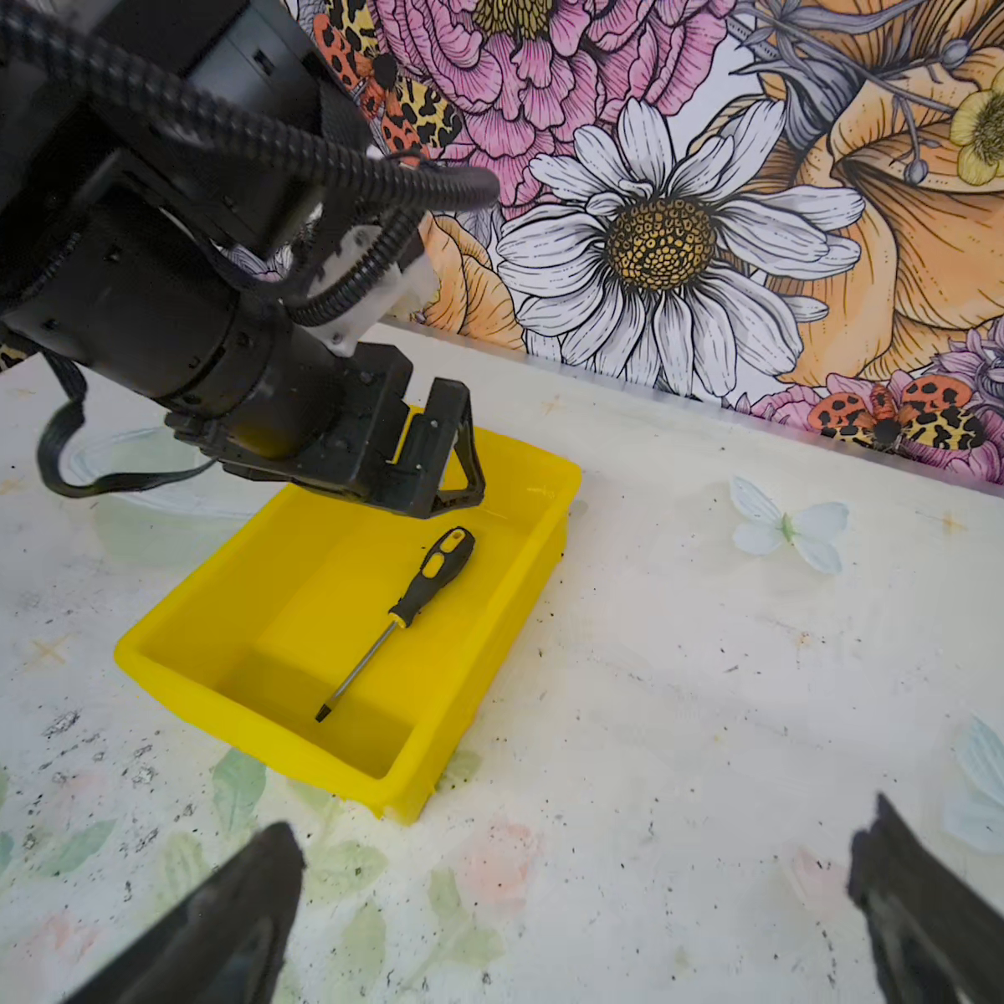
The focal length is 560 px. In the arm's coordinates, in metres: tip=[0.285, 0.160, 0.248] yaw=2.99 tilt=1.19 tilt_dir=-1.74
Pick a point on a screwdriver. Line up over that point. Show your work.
Screwdriver: pixel (446, 559)
Going straight down, the gripper lands at: (555, 984)
Offset right in the image ≈ -0.082 m
Offset up in the image ≈ 0.226 m
Image right, in the arm's axes = (cos(yaw), sin(yaw)) = (cos(2.99), sin(2.99)) = (-0.989, 0.151)
Image up, in the arm's axes = (-sin(yaw), cos(yaw)) = (-0.151, -0.989)
Move = offset right × image right + offset up × image up = -0.082 × (-0.989, 0.151) + 0.226 × (-0.151, -0.989) = (0.047, -0.236) m
Target = tip + move = (0.285, 0.160) + (0.047, -0.236) = (0.332, -0.076) m
Length of the move = √(0.047² + (-0.236)²) = 0.241 m
Lined up to begin with (within 0.02 m)? 0.241 ≥ 0.02, so no
